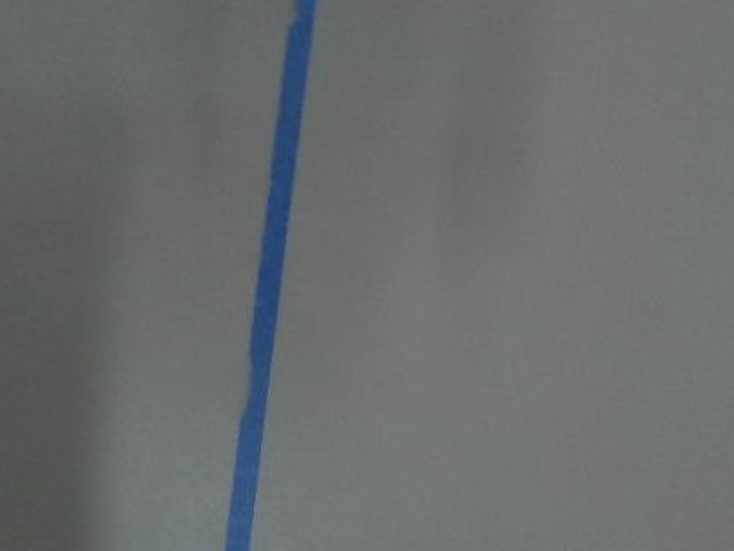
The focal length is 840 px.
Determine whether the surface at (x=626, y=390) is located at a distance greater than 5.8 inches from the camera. yes
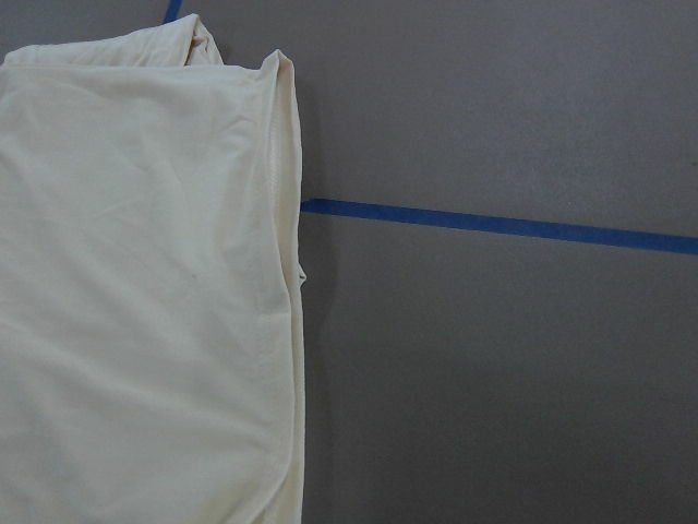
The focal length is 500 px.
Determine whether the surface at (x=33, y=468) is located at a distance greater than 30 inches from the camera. no
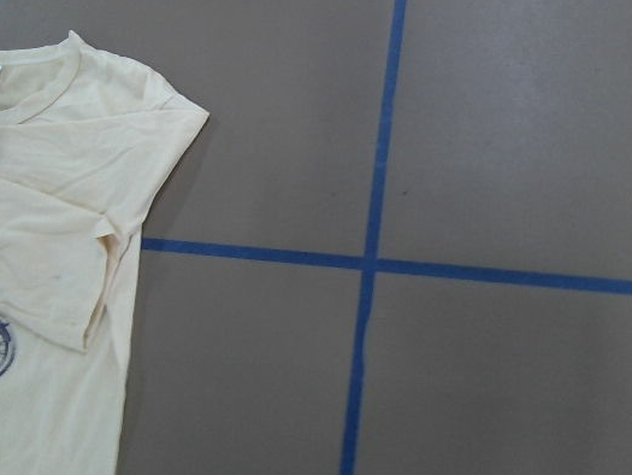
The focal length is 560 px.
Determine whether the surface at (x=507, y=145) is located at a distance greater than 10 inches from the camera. yes
